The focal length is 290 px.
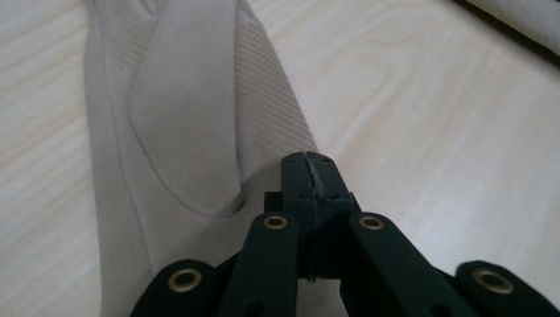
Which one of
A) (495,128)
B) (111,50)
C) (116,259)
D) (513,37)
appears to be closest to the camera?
(116,259)

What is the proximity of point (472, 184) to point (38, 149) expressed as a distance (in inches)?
7.38

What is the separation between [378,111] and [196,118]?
0.085m

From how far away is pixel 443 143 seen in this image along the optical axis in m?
0.137

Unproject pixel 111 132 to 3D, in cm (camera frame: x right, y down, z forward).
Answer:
(-6.2, -1.0, 10.4)

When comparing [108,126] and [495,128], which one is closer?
[108,126]

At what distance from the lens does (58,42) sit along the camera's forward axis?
0.135 m

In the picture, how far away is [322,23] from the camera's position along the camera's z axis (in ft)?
0.514

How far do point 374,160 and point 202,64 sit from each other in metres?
0.088

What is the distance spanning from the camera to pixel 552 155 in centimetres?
14.1

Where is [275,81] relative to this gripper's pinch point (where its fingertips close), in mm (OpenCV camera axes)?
(-12, -41, 12)

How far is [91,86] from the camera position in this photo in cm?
11.9

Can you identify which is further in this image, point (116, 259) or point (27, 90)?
point (27, 90)

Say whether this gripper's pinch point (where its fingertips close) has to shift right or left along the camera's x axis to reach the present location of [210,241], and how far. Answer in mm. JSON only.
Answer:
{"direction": "left", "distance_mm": 32}

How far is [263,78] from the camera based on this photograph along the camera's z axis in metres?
0.125

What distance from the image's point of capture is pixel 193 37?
0.131m

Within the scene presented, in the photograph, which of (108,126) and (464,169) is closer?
(108,126)

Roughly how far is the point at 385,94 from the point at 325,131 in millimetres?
39

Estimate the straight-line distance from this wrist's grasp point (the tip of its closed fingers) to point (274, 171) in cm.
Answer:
1.5

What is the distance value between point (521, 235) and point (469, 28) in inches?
4.69

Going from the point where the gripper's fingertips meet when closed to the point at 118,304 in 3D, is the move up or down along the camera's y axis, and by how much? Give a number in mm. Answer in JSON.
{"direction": "down", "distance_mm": 36}

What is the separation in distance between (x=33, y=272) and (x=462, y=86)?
206 millimetres

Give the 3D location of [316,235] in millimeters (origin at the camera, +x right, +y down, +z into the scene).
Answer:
(10, 21, 77)

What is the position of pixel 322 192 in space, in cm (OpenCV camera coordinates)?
(1.2, 0.9, 7.9)

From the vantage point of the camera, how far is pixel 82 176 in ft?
0.372

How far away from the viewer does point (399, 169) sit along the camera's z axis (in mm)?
129

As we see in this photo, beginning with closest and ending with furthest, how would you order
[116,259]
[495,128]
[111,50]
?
[116,259]
[111,50]
[495,128]
